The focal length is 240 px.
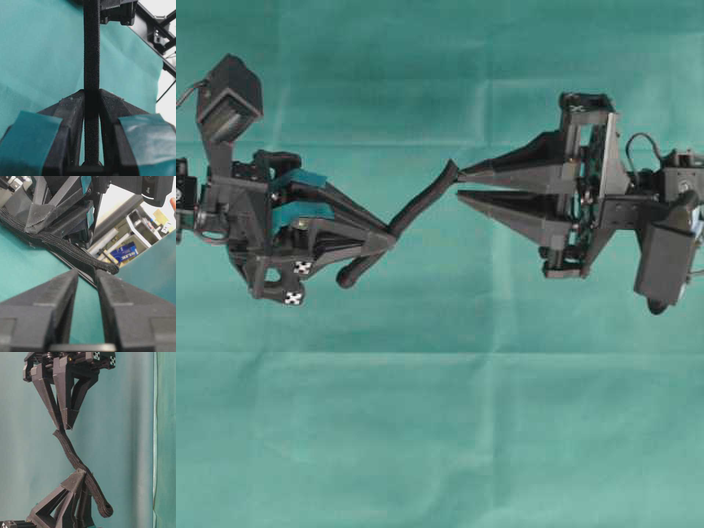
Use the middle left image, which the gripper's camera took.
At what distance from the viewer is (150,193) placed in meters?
0.299

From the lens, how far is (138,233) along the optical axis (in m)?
2.459

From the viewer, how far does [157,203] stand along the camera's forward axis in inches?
12.17

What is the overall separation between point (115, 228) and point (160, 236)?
57.6cm

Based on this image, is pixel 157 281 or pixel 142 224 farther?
pixel 142 224

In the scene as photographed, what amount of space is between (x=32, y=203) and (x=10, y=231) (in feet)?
1.368

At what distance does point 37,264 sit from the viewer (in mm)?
605

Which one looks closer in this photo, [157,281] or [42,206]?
[42,206]

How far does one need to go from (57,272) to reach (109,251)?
6.579 feet

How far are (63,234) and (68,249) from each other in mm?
42

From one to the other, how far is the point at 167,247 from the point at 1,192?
546 millimetres

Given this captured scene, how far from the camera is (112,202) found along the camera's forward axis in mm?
2837

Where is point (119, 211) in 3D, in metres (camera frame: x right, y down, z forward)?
(0.356, -0.601, 2.700)

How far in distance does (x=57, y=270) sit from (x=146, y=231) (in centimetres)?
210.8

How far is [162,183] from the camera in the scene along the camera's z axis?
28.6cm

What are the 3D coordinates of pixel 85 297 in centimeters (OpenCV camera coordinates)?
(-0.6, 9.8, 68.4)

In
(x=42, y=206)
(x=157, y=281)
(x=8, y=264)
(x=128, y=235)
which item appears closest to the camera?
(x=42, y=206)

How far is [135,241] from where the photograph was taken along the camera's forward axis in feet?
9.010

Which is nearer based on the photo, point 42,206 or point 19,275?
point 42,206

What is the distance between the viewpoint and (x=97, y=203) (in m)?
0.291

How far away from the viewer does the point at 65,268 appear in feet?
2.315

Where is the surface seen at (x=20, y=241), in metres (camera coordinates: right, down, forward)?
(-0.174, -0.059, 0.617)

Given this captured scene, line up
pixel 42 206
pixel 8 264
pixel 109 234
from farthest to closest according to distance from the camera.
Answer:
pixel 109 234
pixel 8 264
pixel 42 206
